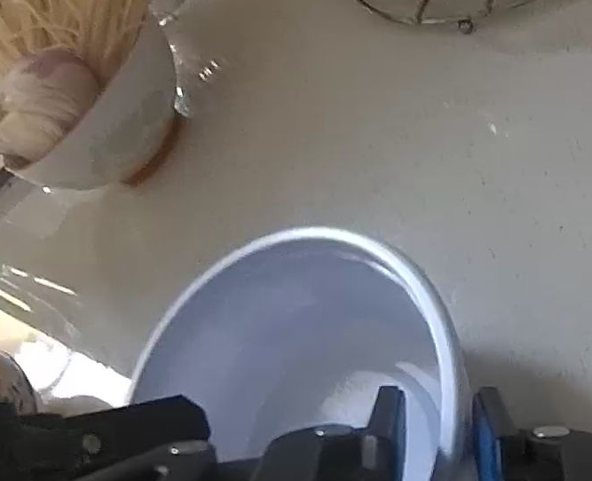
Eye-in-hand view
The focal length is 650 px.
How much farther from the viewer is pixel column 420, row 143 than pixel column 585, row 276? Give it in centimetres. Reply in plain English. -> Something like 6.9cm.
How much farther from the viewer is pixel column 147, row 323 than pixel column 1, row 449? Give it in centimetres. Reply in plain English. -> Something like 16.9cm.
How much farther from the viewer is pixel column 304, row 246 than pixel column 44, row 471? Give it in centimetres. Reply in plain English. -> Something like 3.1cm.
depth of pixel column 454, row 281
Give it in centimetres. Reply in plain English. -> 21.0cm from the camera.
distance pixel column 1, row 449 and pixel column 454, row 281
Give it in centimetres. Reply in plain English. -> Estimated: 14.7cm.
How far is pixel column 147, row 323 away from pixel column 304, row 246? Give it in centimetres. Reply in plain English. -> My estimate is 15.6cm.
